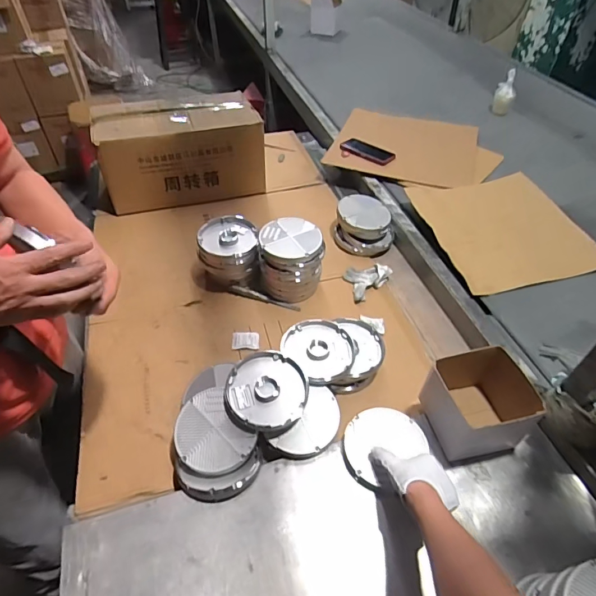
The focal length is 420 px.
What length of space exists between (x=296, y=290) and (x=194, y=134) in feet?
1.77

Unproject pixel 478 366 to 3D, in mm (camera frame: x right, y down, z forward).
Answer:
(344, 130, 797)

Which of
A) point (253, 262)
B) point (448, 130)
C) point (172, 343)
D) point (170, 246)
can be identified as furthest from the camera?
point (448, 130)

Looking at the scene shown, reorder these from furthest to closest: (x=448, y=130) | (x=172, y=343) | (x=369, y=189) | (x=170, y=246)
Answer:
1. (x=448, y=130)
2. (x=369, y=189)
3. (x=170, y=246)
4. (x=172, y=343)

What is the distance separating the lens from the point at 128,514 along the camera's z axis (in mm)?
643

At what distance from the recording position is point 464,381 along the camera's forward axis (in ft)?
2.74

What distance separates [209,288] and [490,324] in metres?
0.66

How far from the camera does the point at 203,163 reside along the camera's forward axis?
1221mm

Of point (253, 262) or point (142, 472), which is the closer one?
point (142, 472)

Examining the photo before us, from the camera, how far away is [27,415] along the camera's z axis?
2.290 feet

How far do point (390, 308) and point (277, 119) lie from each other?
2044mm

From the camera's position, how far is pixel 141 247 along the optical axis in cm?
112.5

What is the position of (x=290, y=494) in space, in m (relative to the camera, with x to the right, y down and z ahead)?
(-0.012, 0.319, 0.680)

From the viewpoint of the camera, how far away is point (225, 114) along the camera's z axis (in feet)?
4.00

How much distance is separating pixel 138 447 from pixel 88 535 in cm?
16.2

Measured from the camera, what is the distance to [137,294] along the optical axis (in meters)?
1.00

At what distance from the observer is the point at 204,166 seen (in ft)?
4.03

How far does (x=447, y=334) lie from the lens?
99.6 cm

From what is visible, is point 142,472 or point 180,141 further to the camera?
point 180,141

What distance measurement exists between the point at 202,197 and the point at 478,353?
0.90m

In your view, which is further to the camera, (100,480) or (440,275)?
(440,275)

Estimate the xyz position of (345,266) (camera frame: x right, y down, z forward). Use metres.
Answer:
(0.127, -0.082, 1.108)

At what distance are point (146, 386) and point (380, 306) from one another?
0.56m
